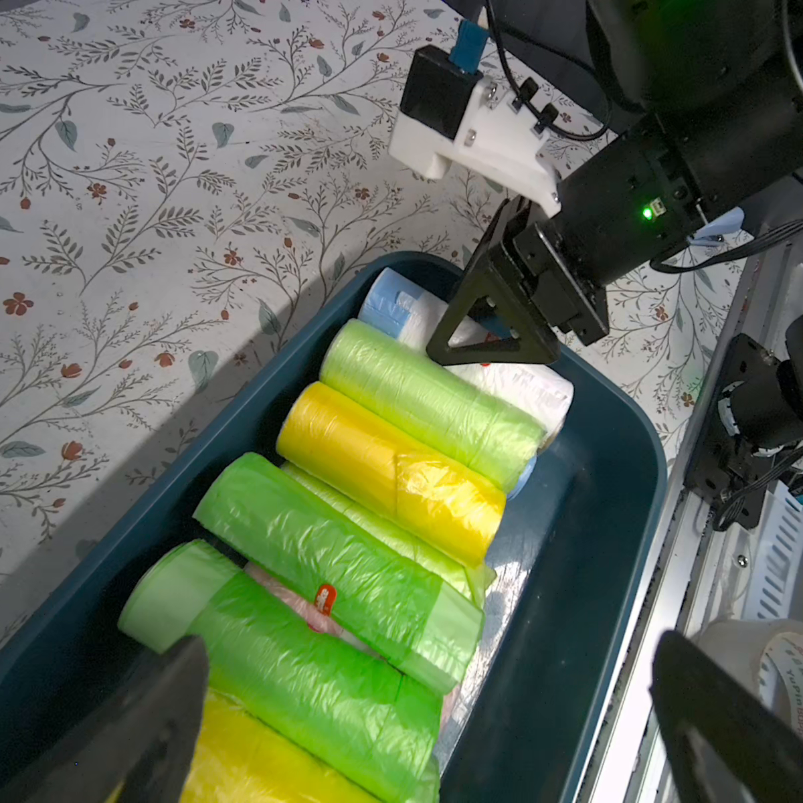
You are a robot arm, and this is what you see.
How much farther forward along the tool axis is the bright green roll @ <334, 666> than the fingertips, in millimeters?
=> 69 millimeters in the pointing direction.
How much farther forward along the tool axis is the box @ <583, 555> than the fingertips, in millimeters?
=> 175 millimeters in the pointing direction.
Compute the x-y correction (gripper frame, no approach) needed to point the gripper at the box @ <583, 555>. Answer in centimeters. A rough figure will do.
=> Move the gripper 11 centimeters right and 15 centimeters down.
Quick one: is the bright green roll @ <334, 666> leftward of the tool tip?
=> yes
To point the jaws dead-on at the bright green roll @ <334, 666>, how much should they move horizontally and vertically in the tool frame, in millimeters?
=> Move 41 millimeters left and 106 millimeters down.
